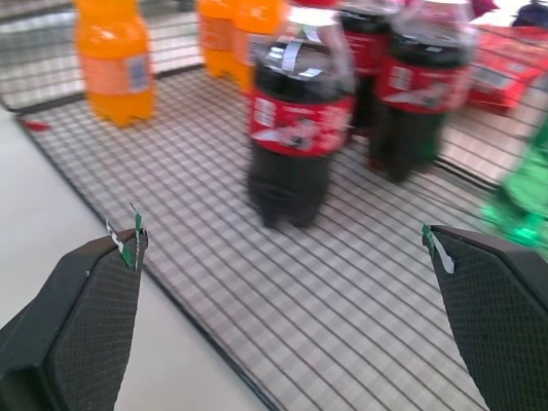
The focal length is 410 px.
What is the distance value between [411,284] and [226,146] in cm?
20.1

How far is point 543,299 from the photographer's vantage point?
0.07 meters

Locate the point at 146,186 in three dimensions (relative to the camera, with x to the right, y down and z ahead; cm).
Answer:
(-10.2, -1.5, 32.0)

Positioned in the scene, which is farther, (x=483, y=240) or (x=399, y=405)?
(x=399, y=405)

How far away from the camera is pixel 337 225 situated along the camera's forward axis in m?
0.31

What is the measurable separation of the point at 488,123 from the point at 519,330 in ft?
1.41

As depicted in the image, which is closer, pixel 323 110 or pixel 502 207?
pixel 323 110

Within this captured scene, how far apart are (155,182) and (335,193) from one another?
0.15 metres

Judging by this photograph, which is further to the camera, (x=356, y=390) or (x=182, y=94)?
(x=182, y=94)

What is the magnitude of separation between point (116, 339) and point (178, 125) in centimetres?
34.4

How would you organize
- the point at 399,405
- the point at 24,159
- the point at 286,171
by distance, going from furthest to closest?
the point at 24,159 > the point at 286,171 > the point at 399,405

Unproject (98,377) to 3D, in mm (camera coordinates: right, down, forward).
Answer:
(-30, 30, 67)

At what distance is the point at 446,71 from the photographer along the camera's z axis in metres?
0.28

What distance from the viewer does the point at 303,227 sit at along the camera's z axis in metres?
0.29

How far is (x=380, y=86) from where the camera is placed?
1.000ft

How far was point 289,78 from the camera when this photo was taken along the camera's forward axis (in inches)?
8.91

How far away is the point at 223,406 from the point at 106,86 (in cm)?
27.1

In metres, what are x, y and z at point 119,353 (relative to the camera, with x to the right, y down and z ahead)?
(-0.031, 0.030, 0.078)

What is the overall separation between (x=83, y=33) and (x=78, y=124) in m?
0.10

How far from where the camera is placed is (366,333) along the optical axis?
23.6 cm

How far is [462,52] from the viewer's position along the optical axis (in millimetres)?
278

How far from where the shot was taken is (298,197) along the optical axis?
26.5 cm

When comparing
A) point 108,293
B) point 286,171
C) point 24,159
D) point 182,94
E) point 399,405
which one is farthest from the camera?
point 182,94
